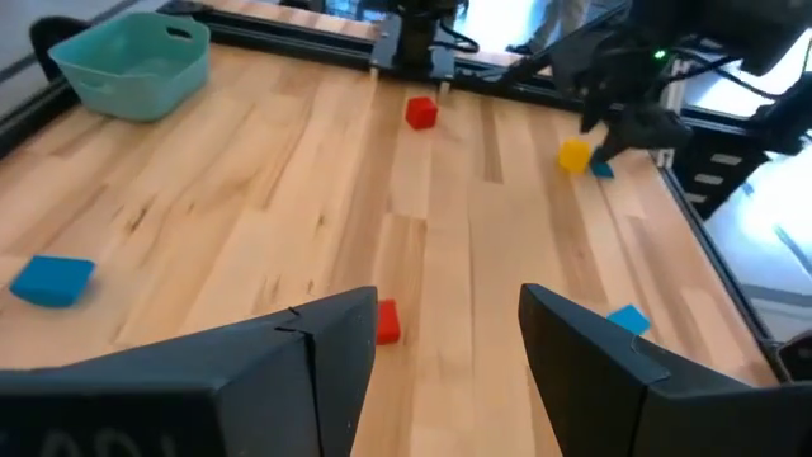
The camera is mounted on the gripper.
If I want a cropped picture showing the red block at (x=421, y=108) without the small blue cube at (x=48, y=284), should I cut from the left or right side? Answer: left
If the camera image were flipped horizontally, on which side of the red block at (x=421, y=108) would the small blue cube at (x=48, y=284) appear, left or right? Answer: right
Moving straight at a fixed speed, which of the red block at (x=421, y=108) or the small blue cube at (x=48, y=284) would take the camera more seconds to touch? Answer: the red block
